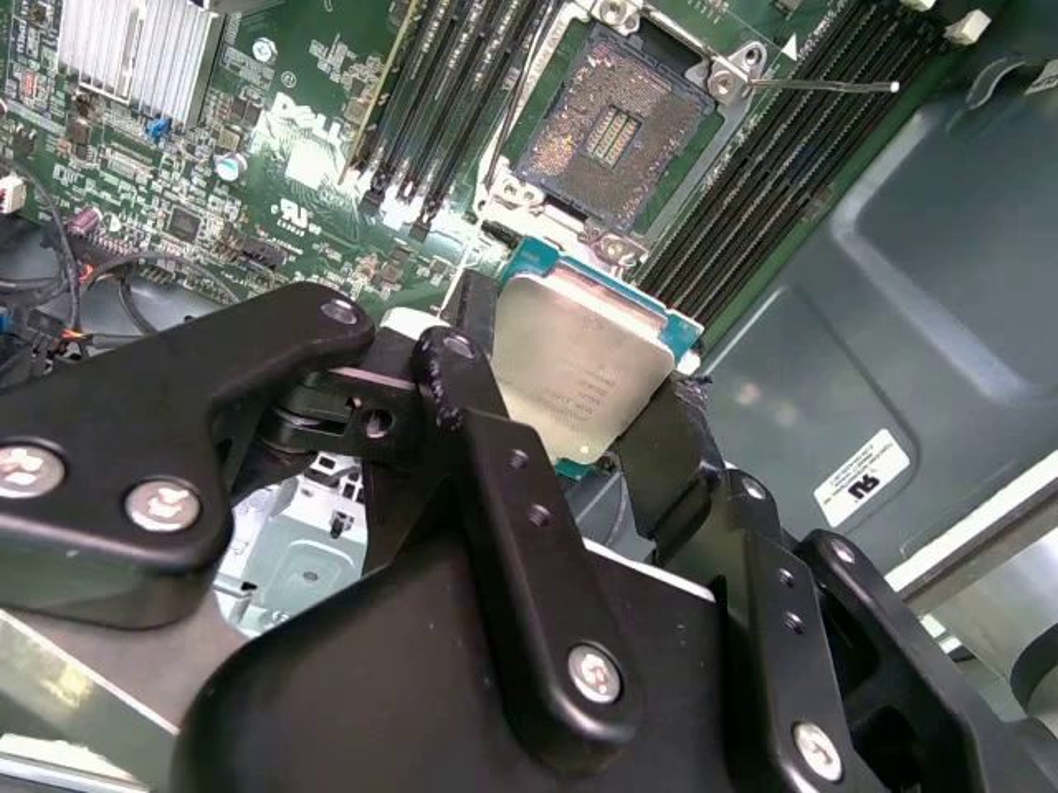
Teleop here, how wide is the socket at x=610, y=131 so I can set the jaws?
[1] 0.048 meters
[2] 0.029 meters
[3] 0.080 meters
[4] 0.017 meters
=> [1] 0.048 meters
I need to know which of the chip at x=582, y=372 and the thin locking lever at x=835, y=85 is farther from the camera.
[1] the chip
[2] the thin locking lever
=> [2] the thin locking lever
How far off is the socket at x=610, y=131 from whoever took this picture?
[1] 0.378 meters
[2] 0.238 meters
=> [2] 0.238 meters
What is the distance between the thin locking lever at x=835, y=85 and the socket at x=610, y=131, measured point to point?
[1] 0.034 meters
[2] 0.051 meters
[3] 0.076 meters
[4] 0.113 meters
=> [3] 0.076 meters
